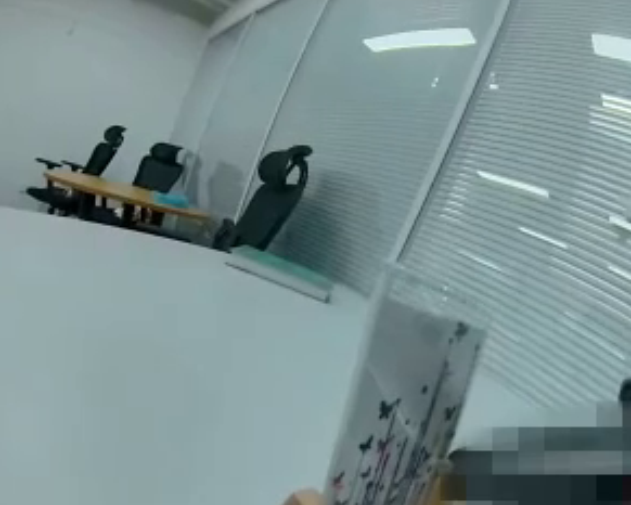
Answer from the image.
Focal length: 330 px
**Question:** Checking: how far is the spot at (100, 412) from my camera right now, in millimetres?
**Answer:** about 171 millimetres

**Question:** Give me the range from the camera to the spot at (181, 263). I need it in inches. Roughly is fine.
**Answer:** about 24 inches

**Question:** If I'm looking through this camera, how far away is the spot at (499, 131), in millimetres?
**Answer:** about 937 millimetres

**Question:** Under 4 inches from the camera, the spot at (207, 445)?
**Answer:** nope

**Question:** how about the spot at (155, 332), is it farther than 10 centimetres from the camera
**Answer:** yep

